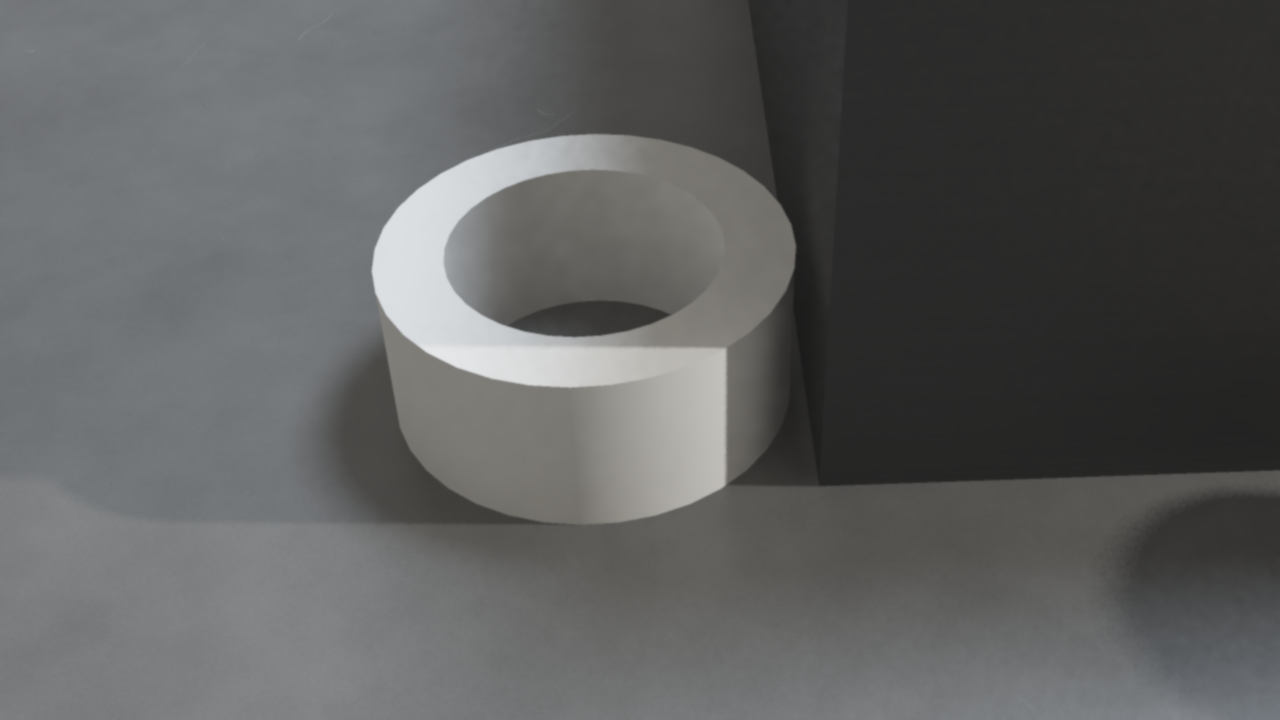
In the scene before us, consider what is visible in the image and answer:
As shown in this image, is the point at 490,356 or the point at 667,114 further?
the point at 667,114

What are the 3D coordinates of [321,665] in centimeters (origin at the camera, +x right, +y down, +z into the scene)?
(-7.7, 7.4, 37.6)

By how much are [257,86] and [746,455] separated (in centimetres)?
27.4

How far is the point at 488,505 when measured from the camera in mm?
414

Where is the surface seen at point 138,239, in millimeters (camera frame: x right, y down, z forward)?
(-165, -40, 514)

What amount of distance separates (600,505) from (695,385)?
1.69 inches

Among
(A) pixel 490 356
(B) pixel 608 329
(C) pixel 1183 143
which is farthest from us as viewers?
(B) pixel 608 329

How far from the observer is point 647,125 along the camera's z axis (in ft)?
1.828

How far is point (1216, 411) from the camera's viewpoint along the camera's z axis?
40.1 centimetres

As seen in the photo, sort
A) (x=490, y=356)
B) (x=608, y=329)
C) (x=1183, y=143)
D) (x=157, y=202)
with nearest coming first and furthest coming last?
(x=1183, y=143), (x=490, y=356), (x=608, y=329), (x=157, y=202)

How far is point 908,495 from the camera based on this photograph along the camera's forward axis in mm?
413

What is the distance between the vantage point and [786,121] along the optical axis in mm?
475

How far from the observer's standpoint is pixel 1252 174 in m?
0.354

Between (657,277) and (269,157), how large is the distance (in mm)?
165

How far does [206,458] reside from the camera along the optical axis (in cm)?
43.2

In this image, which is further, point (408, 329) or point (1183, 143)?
point (408, 329)

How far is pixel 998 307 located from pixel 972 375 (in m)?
0.022

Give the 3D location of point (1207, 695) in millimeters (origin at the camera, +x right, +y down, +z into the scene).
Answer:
(131, 78, 361)

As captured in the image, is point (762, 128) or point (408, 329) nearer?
point (408, 329)

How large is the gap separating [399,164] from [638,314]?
0.120 m

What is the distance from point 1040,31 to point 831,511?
0.458 ft

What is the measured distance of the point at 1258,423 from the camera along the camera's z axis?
1.326ft

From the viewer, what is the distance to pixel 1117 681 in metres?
0.364
